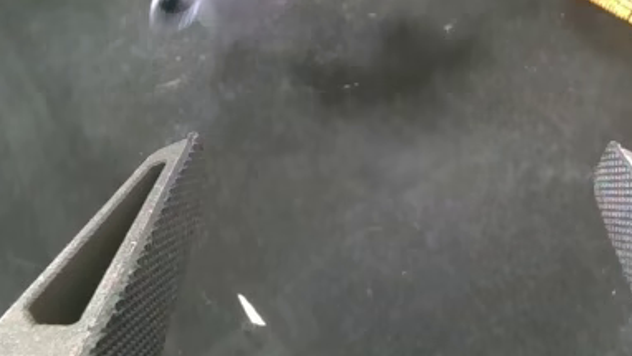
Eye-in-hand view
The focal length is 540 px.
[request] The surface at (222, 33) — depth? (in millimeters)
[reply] roughly 384 mm
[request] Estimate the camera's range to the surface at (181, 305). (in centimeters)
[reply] roughly 29 cm
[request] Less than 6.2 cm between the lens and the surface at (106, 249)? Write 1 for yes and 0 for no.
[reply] 0
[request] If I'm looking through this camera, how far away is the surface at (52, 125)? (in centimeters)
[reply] roughly 38 cm
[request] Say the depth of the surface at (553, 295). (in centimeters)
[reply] roughly 25 cm
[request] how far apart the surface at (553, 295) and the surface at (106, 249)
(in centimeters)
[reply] roughly 21 cm
